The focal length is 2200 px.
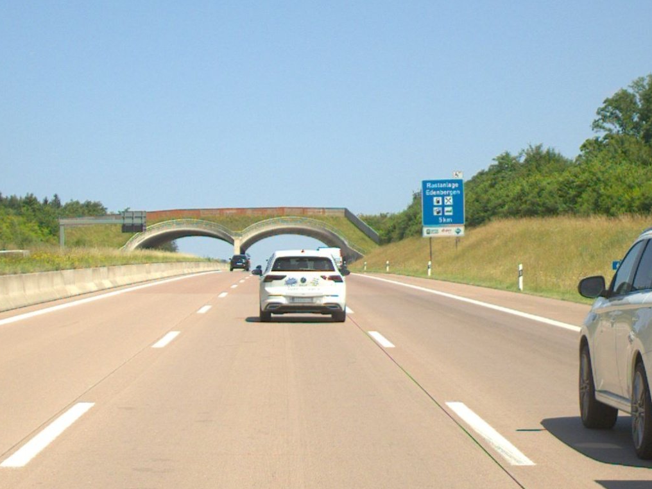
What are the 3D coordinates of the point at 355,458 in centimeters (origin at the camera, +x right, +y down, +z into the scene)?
(21, 149, 1540)

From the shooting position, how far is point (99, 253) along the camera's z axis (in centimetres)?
7576

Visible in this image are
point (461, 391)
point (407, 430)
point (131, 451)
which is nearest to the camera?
point (131, 451)

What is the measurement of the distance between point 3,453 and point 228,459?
66.8 inches

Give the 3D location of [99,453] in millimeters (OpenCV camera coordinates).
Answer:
(-1626, 1486, 15724)

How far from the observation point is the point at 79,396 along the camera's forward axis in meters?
21.4

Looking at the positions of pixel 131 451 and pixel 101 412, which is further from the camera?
pixel 101 412

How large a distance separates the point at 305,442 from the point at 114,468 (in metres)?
2.33

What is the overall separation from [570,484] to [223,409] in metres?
6.44

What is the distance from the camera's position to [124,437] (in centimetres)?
1705

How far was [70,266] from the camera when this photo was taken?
64.0 metres

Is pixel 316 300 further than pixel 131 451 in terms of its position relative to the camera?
Yes

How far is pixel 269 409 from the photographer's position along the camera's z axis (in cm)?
1983

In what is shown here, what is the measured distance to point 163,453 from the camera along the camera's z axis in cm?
1581

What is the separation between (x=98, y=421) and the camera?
18677mm

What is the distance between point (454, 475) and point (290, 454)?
1784 mm

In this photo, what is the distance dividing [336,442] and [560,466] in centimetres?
225

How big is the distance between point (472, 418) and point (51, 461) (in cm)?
500

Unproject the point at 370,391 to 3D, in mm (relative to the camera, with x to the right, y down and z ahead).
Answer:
(451, 1474, 22278)

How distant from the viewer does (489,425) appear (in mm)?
18248

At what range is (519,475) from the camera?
565 inches

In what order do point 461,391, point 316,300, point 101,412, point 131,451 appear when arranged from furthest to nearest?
point 316,300 → point 461,391 → point 101,412 → point 131,451
